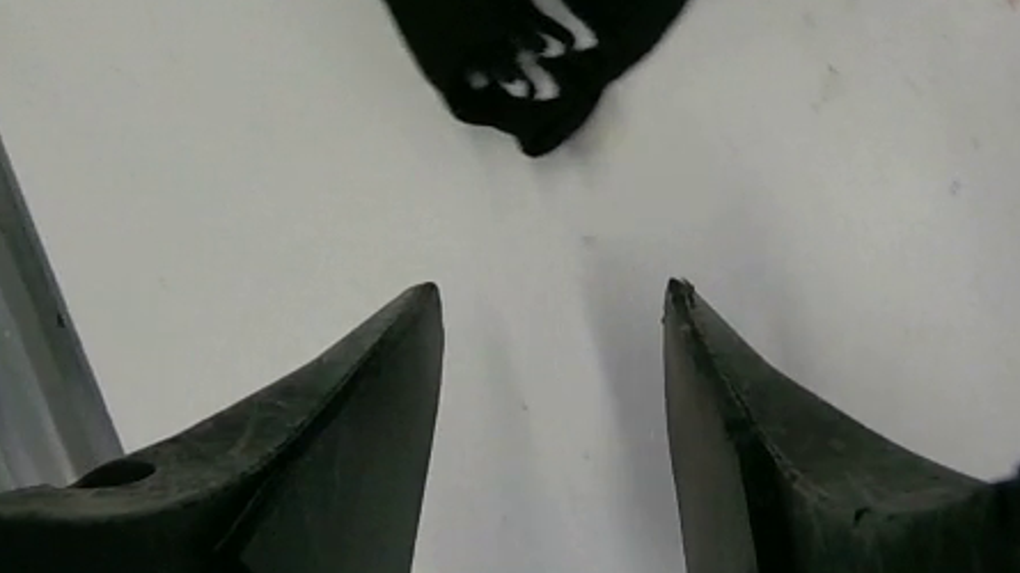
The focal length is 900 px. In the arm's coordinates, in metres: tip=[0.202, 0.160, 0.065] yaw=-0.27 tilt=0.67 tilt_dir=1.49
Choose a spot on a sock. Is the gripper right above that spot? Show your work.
Sock: pixel (503, 63)
Going straight down, the gripper lands at: (597, 223)
Offset right in the image ~ -0.019 m
Offset up in the image ~ 0.036 m
Image right, in the arm's axes = (cos(yaw), sin(yaw)) = (cos(-0.27), sin(-0.27)) = (0.964, -0.267)
Image up, in the arm's axes = (-sin(yaw), cos(yaw)) = (0.267, 0.964)
Move = offset right * image right + offset up * image up = -0.019 * (0.964, -0.267) + 0.036 * (0.267, 0.964) = (-0.009, 0.040) m
Target = tip + move = (0.202, 0.160) + (-0.009, 0.040) = (0.193, 0.200) m
Distance to move = sqrt((-0.009)**2 + 0.040**2) = 0.041 m
Lined up (within 0.02 m)? 0.041 >= 0.02, so no
